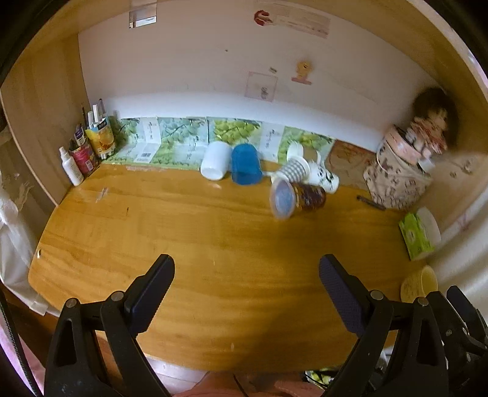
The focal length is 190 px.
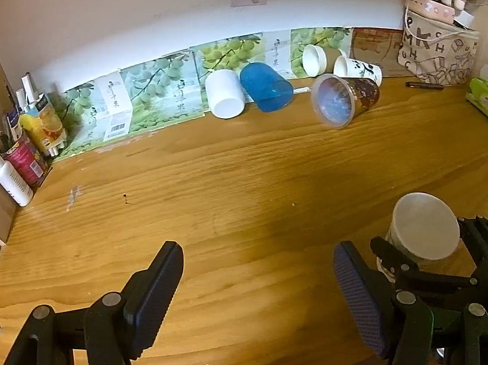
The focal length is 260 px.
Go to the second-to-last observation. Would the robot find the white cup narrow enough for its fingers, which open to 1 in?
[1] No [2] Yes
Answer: 1
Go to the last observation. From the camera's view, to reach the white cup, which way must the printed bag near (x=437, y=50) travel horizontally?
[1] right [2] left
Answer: 2
